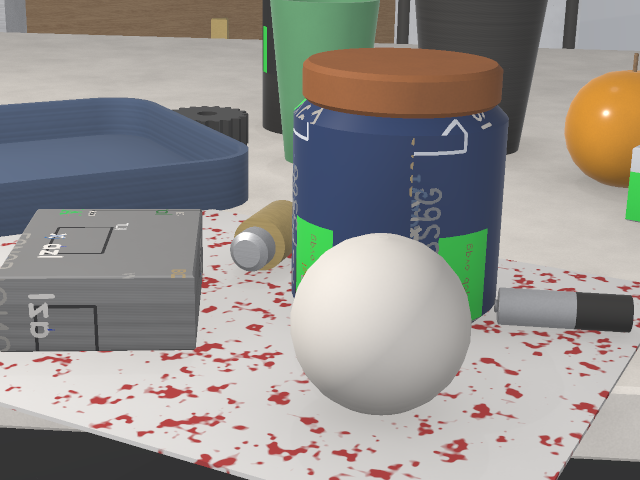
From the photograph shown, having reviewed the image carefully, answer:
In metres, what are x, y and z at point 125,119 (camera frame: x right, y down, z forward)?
(-0.129, -0.080, 0.720)

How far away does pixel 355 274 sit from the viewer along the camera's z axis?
0.320 metres

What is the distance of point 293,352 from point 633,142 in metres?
0.286

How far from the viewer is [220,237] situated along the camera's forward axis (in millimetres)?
517

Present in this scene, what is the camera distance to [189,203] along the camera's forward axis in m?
0.556

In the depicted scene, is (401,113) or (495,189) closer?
(401,113)

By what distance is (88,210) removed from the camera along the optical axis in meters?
0.455

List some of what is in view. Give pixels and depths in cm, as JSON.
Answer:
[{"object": "jar", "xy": [402, 158], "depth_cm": 37.6}, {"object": "ball", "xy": [380, 324], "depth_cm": 31.3}]

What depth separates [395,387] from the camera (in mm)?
319

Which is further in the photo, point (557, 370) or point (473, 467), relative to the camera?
point (557, 370)

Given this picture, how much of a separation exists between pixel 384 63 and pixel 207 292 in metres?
0.121

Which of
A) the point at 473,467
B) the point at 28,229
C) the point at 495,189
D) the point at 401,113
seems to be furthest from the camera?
the point at 28,229

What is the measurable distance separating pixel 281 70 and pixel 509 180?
151 millimetres

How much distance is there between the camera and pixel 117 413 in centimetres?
34.1

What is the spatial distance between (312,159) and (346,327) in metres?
0.096

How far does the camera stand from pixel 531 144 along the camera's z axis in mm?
733

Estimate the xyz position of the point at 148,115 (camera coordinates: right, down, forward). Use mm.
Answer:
(-112, -81, 708)

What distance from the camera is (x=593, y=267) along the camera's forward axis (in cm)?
49.1
